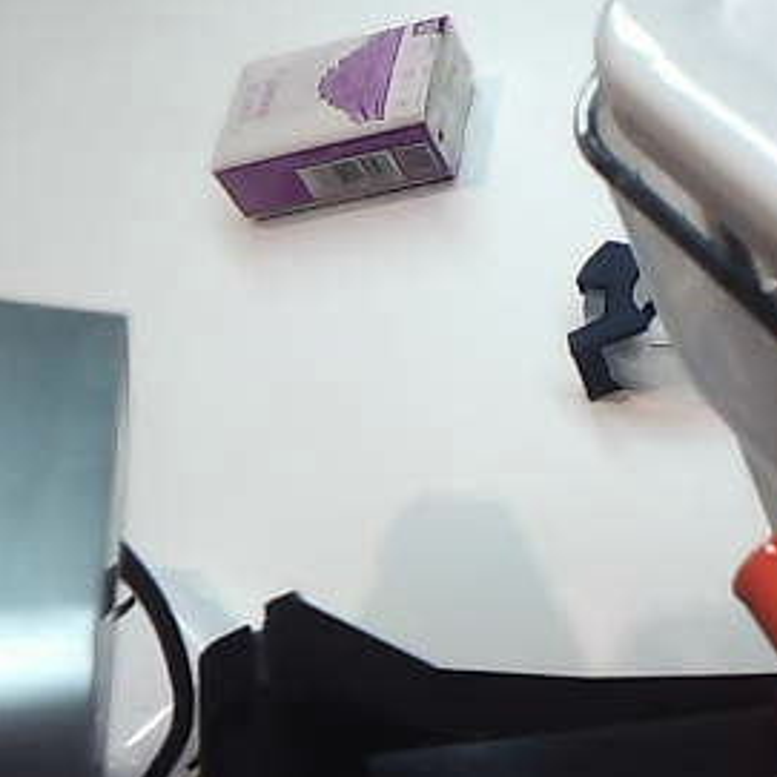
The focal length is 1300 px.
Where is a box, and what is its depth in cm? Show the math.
Position in the image: (348, 118)
Opposite edges: (215, 154), (471, 90)
Apparent size = sqrt((471 - 215)**2 + (154 - 90)**2) = 264 px
Real size ~ 8.4 cm
Depth = focal length * real size / apparent size = 1300 * 8.4 / 264 = 41.4 cm
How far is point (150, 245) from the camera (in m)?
0.444
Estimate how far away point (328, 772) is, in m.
0.179
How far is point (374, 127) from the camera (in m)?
0.388
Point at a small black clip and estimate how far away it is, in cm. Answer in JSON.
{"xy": [609, 270], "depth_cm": 32.7}
